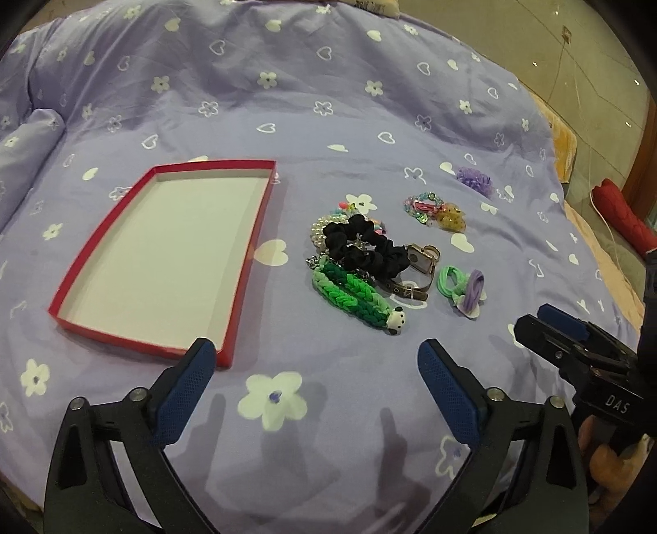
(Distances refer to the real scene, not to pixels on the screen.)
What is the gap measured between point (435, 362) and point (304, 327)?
123mm

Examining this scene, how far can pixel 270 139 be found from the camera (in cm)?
40.6

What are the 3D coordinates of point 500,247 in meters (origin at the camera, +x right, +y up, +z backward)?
(0.273, 0.034, -0.304)

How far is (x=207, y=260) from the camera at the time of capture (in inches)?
9.52

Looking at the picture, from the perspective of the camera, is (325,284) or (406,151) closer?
(325,284)

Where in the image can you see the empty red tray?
[242, 263]

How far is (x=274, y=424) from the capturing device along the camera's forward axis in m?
0.131

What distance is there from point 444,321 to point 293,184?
0.861 feet

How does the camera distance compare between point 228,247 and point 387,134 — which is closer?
point 228,247

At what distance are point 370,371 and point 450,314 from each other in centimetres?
10.7

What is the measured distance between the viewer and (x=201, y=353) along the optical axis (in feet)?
0.312

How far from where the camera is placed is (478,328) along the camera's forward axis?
20.3cm

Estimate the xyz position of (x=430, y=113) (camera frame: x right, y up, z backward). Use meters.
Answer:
(0.278, 0.381, -0.485)

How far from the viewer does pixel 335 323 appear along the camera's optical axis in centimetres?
20.3

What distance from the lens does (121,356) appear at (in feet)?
0.528

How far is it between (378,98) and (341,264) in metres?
0.488

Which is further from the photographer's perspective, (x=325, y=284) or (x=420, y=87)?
(x=420, y=87)

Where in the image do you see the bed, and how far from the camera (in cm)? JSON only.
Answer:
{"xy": [370, 103], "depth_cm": 49.0}

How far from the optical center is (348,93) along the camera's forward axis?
47.8cm
